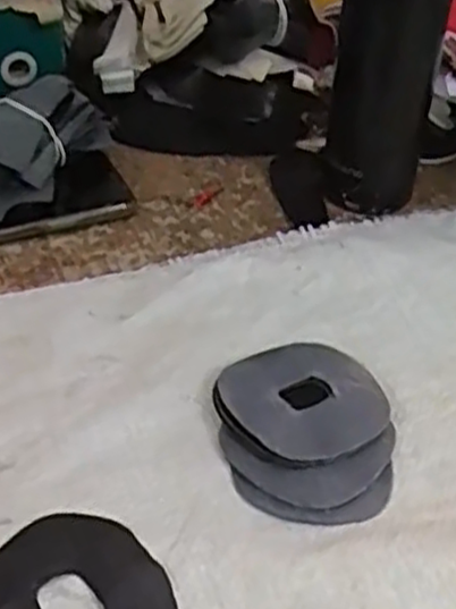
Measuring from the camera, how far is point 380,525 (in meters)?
0.378

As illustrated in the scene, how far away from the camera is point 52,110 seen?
57.8 cm

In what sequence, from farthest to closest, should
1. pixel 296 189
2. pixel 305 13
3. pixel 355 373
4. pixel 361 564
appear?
1. pixel 305 13
2. pixel 296 189
3. pixel 355 373
4. pixel 361 564

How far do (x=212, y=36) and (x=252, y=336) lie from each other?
302mm

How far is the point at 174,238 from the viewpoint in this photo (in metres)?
0.544

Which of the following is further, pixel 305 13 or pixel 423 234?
pixel 305 13

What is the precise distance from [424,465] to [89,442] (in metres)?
0.165

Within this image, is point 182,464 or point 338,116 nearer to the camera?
point 182,464

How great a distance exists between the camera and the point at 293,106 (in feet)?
2.185

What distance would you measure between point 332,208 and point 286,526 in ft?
0.883

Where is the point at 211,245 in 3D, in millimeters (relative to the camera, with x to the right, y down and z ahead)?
(-11, -38, 537)

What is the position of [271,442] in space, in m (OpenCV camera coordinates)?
(0.021, 0.066, 0.400)

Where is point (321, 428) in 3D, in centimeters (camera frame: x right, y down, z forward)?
(4.6, 6.1, 41.2)

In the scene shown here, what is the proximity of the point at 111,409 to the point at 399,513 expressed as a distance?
5.88 inches

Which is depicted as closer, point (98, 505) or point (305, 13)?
point (98, 505)

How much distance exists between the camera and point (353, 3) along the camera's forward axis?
1.686ft

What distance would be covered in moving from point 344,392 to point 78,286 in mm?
172

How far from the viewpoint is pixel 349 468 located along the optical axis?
39.9cm

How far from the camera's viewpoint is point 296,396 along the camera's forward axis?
0.427 m

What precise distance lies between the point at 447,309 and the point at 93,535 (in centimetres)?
24.6

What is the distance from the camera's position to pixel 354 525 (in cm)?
37.7

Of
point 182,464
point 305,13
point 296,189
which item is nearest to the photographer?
point 182,464

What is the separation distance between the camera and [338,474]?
0.397m
